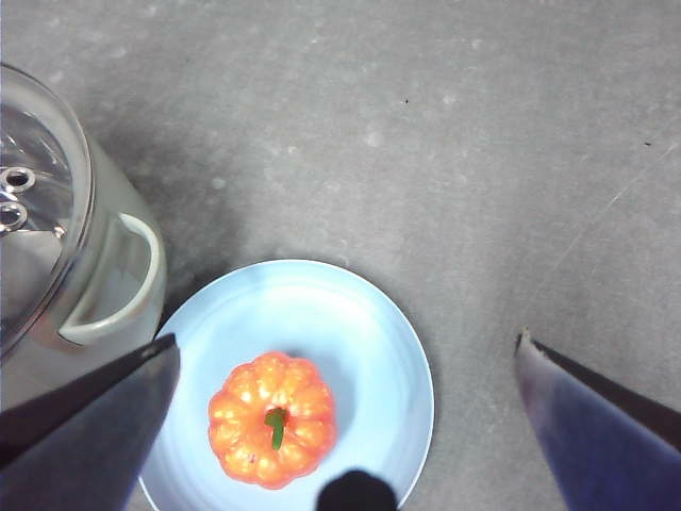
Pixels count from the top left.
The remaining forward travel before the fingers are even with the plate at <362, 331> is 19.8cm.
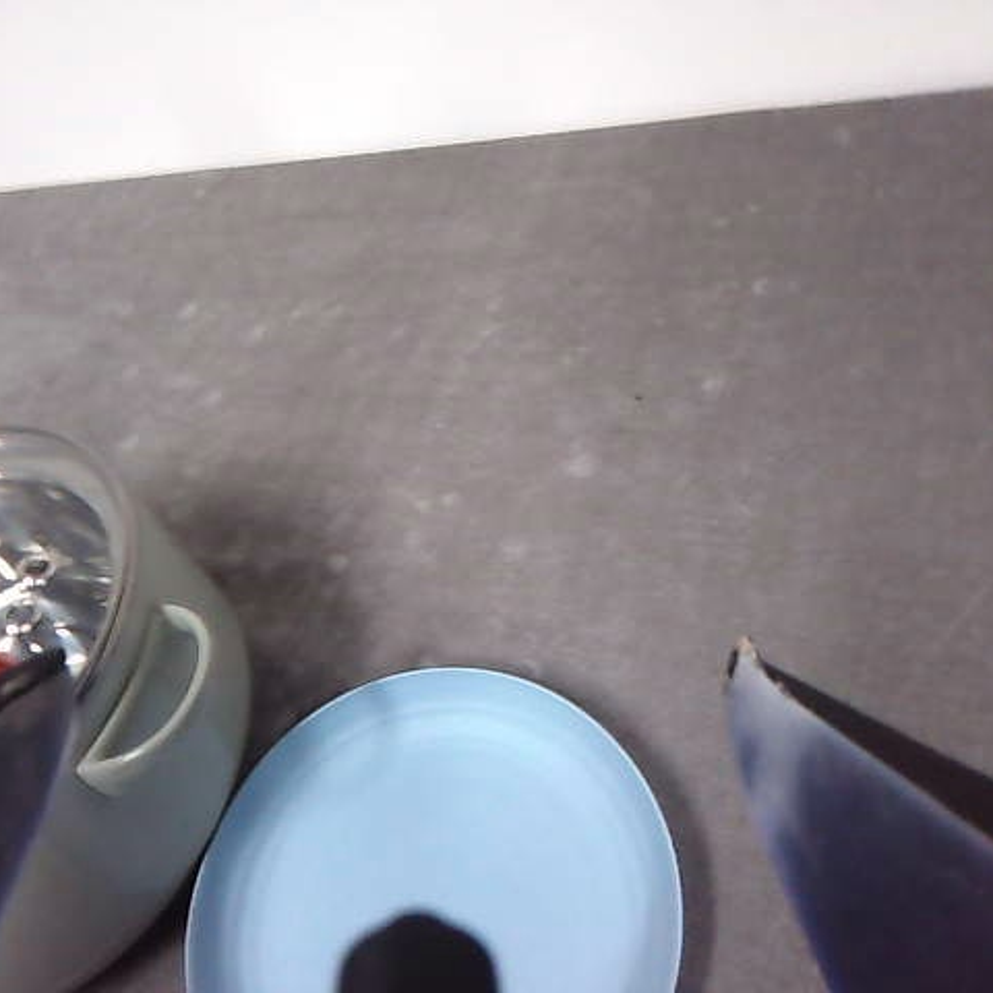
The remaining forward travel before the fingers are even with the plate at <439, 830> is 21.0cm.
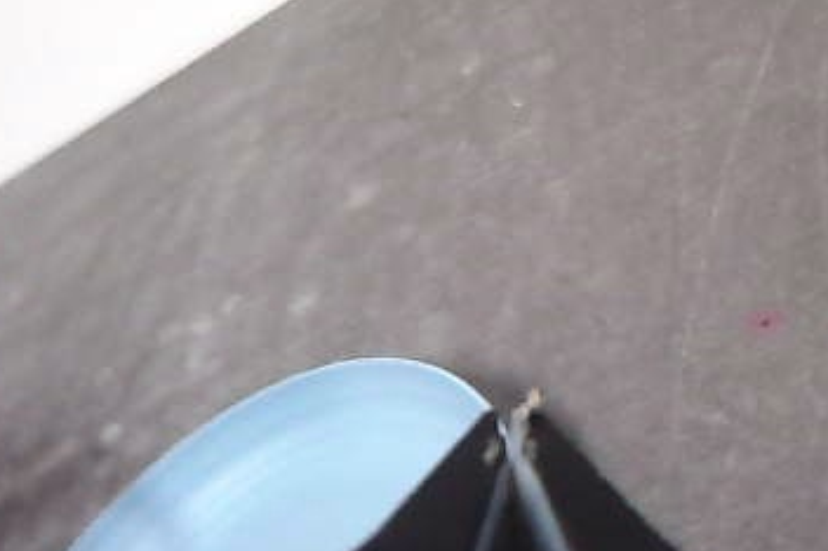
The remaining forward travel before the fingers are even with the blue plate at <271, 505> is 17.4cm.
